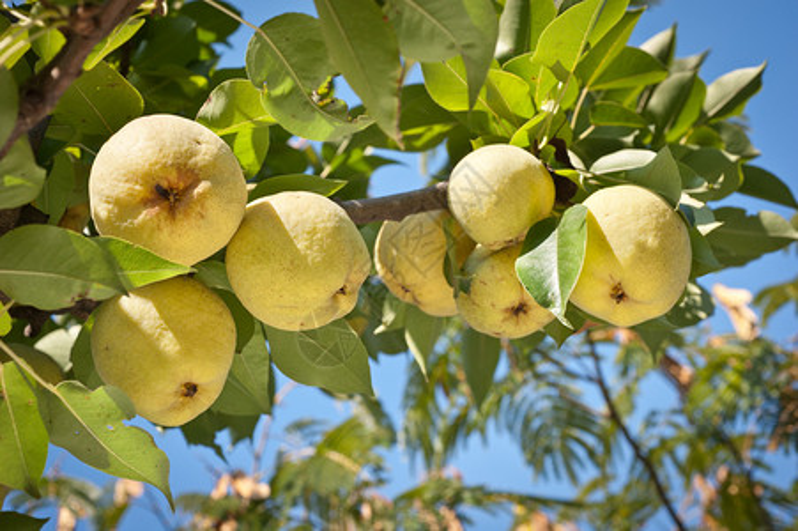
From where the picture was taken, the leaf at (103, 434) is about 515 mm away.
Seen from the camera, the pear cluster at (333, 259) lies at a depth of 530 mm.
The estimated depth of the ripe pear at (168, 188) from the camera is 504 mm.
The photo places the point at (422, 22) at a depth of 463 mm.
